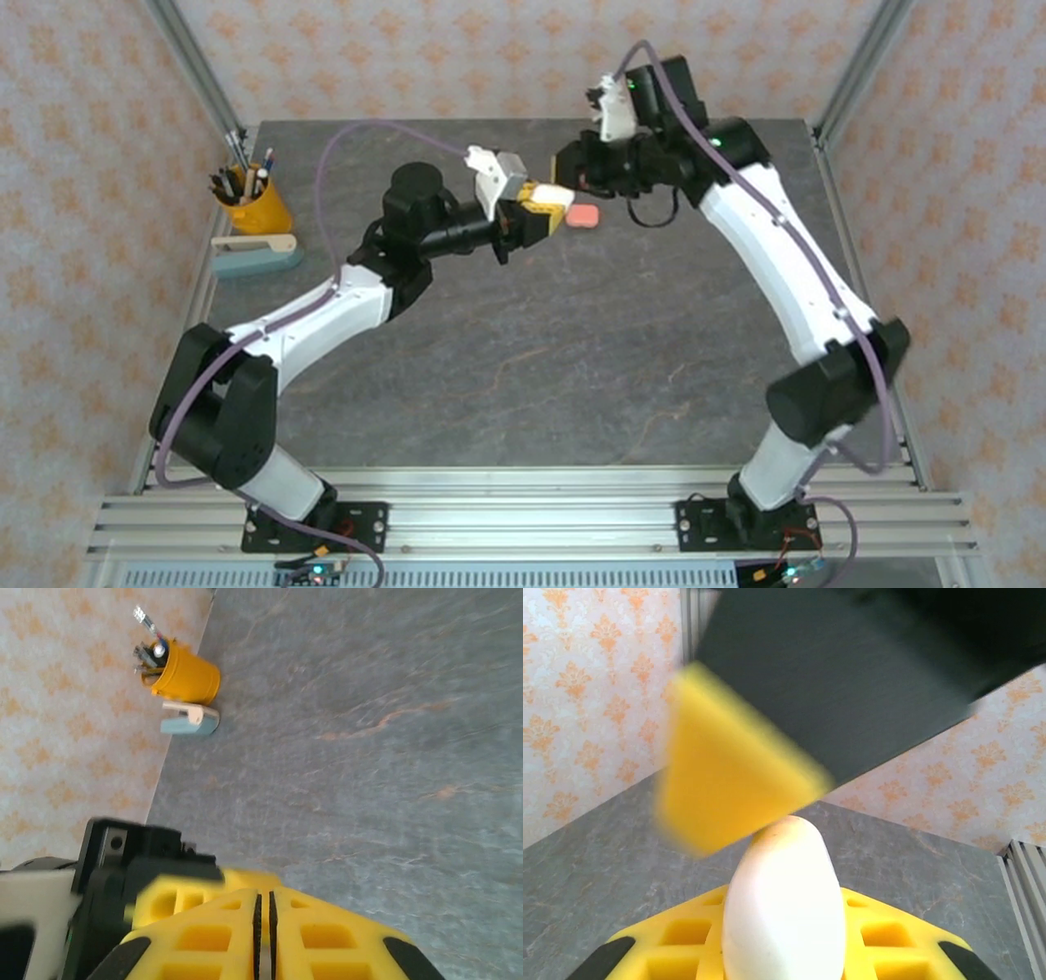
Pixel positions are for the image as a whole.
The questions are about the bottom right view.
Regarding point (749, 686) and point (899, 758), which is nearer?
point (749, 686)

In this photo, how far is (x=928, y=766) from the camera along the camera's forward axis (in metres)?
0.633

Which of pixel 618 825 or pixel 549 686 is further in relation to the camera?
pixel 618 825

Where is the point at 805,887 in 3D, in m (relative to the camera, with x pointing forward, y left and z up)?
(0.060, -0.005, -0.019)

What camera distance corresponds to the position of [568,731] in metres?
0.494

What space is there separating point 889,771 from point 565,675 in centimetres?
59.0

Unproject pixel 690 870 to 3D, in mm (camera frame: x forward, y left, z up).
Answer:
(475, 134, -128)

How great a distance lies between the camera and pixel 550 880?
43.3 centimetres

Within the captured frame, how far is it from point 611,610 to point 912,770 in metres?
0.606

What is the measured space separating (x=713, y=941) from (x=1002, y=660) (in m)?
0.078

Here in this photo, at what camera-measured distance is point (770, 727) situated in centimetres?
5.5

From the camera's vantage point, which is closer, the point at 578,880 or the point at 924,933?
the point at 924,933

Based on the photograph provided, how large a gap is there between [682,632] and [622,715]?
223mm

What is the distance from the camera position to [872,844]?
57.5 cm

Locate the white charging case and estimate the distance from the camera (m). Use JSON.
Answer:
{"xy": [782, 907], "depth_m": 0.057}

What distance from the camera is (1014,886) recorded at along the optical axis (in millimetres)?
525

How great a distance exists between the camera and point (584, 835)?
1.686ft

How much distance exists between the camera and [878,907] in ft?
0.244
